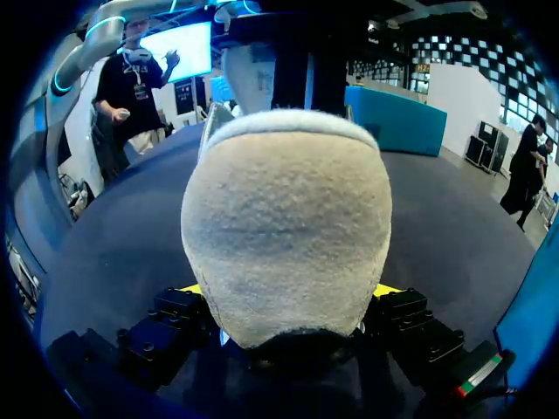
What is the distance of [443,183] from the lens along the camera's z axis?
0.266 metres

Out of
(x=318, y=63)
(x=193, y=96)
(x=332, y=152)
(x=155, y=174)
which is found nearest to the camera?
(x=332, y=152)

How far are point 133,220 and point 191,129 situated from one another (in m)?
0.642

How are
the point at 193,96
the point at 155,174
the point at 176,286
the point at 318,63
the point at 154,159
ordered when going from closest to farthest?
the point at 318,63 < the point at 176,286 < the point at 155,174 < the point at 154,159 < the point at 193,96

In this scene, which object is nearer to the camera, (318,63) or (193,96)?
(318,63)

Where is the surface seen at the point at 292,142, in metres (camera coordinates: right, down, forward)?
(0.000, -0.020, 0.048)

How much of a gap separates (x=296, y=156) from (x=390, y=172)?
11.85 inches

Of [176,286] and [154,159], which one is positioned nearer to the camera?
[176,286]

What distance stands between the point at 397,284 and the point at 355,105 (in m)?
0.359

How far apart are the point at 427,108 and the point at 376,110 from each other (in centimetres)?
16.4

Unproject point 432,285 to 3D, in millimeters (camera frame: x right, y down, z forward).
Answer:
(124, 62, 118)

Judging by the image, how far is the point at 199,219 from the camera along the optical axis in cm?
5.3

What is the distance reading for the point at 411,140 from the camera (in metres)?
0.363

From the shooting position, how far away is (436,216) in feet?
0.624

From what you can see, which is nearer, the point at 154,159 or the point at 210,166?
the point at 210,166

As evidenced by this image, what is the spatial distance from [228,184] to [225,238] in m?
0.016

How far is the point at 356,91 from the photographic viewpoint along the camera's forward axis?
304 millimetres

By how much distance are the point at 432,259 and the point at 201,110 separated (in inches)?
183.38

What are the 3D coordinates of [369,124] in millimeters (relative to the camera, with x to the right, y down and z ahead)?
(167, -194, 337)

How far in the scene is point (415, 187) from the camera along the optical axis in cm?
24.9

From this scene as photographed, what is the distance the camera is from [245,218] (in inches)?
1.99

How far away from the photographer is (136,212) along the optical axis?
203 mm

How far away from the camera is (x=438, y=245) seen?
0.499ft
